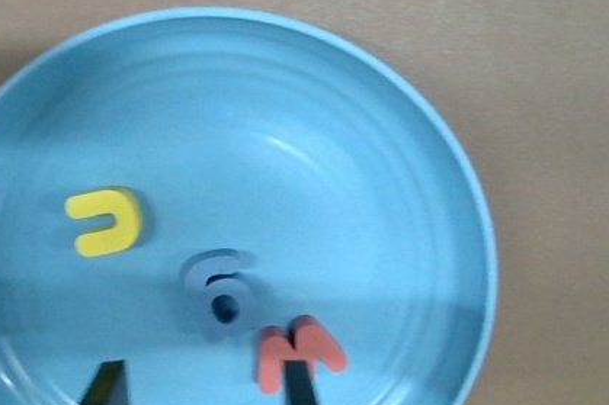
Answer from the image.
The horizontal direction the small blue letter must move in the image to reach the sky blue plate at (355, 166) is right.
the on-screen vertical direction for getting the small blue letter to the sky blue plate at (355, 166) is up
